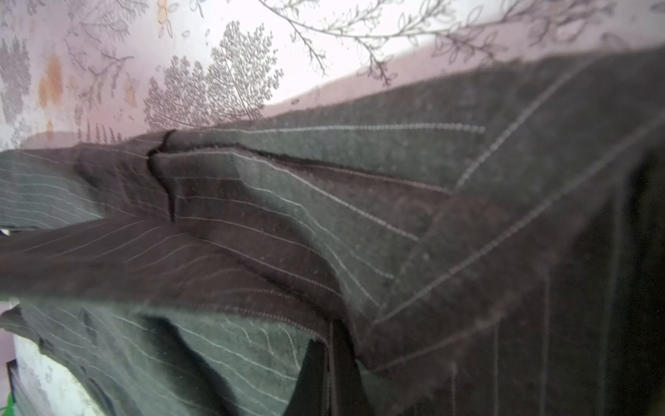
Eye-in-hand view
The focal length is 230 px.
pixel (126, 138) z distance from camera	0.177 metres
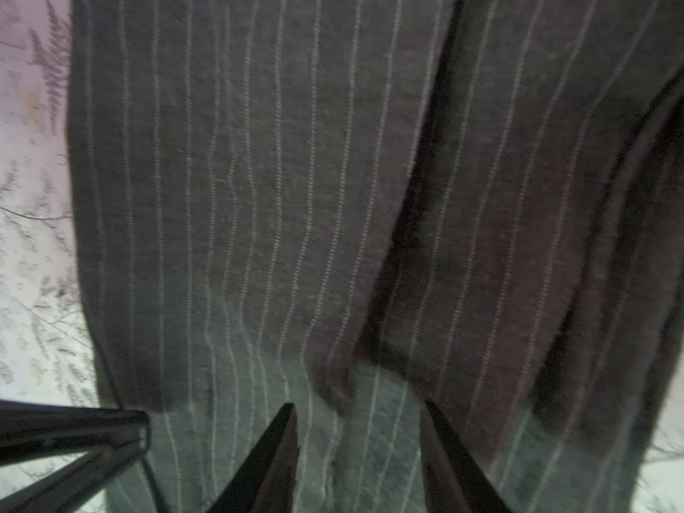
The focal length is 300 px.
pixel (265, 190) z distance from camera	0.108 metres
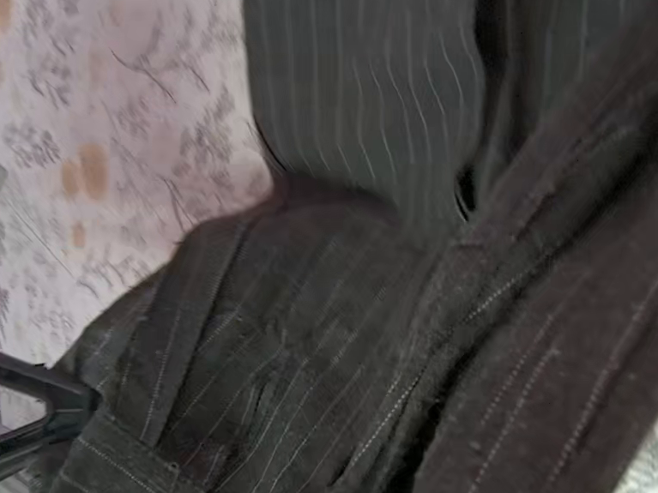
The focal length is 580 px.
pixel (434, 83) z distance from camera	0.225 metres
